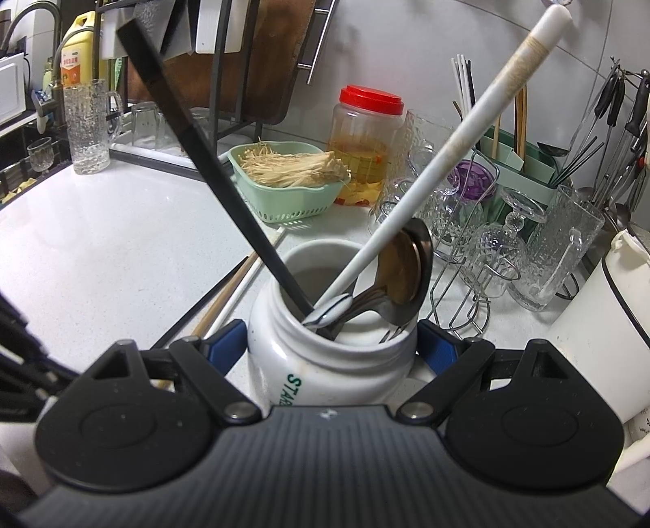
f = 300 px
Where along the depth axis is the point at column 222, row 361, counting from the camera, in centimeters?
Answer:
10.1 centimeters
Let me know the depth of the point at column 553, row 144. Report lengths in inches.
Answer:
14.6 inches
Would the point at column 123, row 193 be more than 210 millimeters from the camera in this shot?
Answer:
Yes
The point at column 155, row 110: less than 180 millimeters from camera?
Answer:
No
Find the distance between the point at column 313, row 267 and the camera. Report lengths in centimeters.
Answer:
14.0 centimeters
